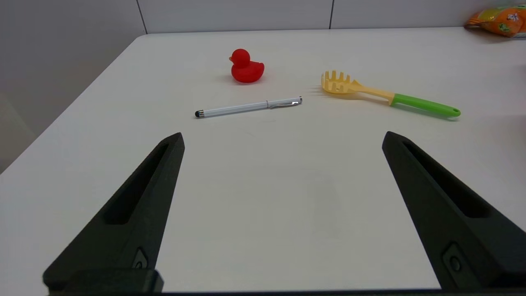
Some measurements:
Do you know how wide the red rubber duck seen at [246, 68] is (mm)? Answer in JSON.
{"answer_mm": 37}
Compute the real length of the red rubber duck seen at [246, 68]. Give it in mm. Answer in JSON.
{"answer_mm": 52}
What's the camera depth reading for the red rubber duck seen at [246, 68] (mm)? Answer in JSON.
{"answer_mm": 391}
